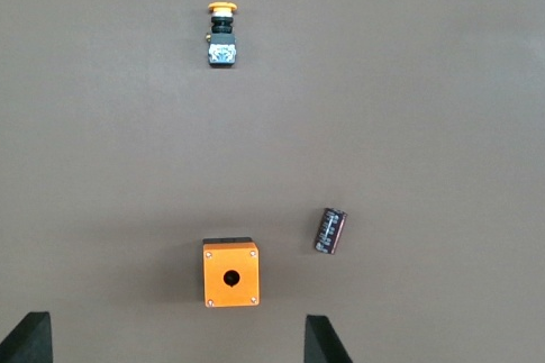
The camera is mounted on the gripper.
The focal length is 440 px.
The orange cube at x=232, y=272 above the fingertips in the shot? yes
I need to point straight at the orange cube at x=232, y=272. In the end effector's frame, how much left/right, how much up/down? right by 4.3cm, down by 12.9cm
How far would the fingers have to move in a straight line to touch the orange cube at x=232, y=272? 43.0cm
